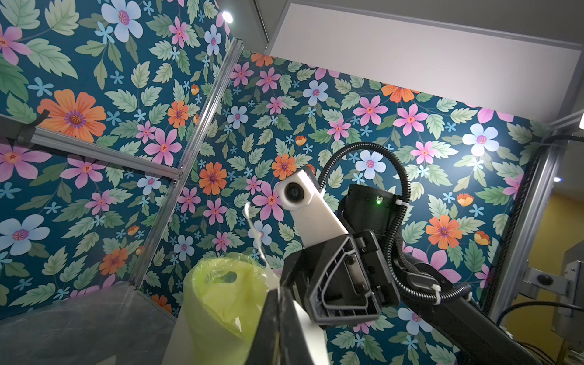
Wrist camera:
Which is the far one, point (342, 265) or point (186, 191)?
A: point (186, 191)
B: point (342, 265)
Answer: A
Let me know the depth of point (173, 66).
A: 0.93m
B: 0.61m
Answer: B
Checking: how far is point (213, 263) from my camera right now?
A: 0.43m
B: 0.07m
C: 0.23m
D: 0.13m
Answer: A
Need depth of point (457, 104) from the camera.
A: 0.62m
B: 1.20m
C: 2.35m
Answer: A
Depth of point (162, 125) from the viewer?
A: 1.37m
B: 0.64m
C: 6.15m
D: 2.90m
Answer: B
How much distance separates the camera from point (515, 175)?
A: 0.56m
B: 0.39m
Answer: A
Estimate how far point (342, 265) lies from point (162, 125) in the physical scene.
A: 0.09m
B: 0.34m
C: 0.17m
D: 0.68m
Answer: D
